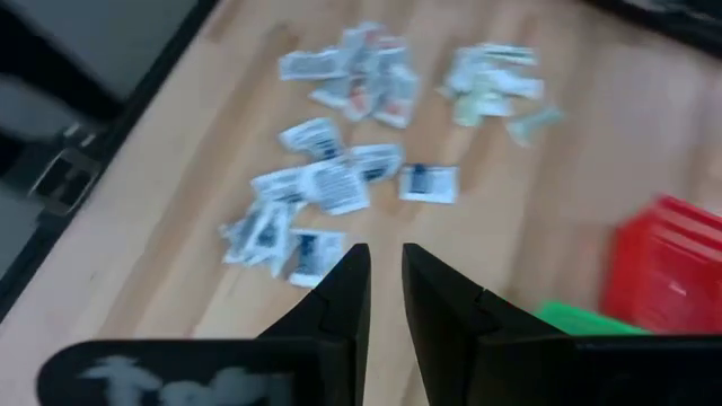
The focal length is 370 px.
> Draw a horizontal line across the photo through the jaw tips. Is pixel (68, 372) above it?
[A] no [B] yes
[A] no
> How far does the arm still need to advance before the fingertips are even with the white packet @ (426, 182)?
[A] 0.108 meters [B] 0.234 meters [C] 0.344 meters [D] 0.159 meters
[B] 0.234 meters
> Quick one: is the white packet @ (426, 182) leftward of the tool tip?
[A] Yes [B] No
[B] No
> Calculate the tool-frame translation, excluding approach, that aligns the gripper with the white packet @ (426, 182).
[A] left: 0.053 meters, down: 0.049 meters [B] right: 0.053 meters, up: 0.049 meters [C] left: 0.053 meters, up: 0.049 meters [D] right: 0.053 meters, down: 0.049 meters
[D] right: 0.053 meters, down: 0.049 meters
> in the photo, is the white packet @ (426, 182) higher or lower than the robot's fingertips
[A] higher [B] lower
[A] higher
